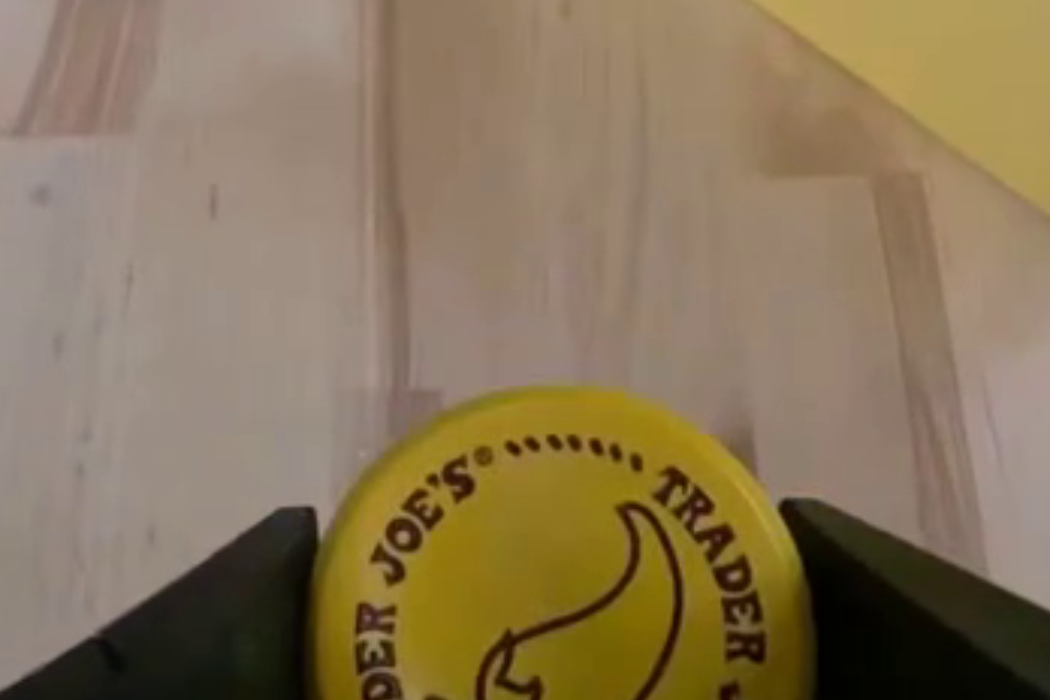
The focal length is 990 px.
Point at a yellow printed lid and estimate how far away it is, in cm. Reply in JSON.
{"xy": [562, 641], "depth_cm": 9.0}
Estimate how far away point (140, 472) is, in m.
0.21
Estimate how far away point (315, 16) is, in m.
0.24
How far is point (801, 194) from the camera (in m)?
0.22
